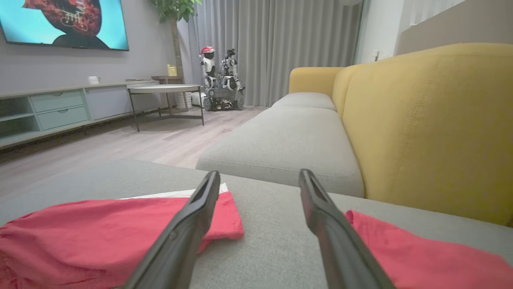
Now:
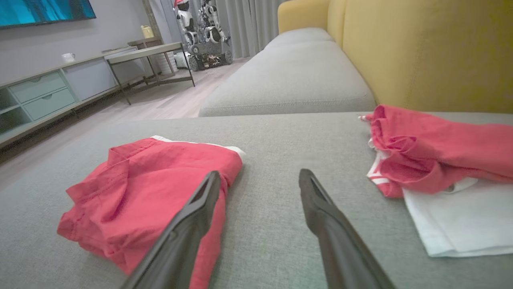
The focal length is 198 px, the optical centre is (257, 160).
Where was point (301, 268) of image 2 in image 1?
out of view
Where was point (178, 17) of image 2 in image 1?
[202, 63]
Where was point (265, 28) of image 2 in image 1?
[277, 84]
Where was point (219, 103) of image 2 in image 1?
[218, 157]
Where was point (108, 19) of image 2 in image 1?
[139, 54]
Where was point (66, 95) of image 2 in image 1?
[81, 112]
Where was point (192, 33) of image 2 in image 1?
[212, 78]
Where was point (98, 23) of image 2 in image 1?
[129, 55]
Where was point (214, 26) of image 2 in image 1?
[232, 76]
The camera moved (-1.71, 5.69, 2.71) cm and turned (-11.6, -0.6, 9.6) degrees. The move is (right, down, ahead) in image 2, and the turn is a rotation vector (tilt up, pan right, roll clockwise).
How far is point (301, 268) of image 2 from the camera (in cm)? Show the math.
Same point in image 1: out of view, so can't triangulate
Depth by eye ~ 15.5 cm
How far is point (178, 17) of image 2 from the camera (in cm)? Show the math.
Same point in image 1: (202, 63)
Lens distortion: small
With the camera's turn undone = (202, 63) rotated by (11.6, 0.6, -9.6) degrees = (176, 20)
Shift in y = 20 - 17 = 3 px, too small to triangulate
Depth by eye ~ 308.8 cm
